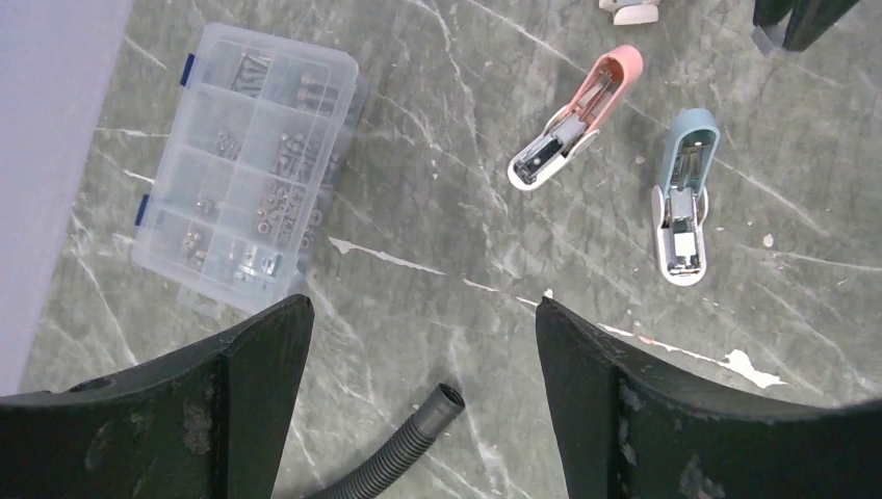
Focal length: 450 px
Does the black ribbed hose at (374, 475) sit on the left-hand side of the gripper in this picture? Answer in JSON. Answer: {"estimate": true}
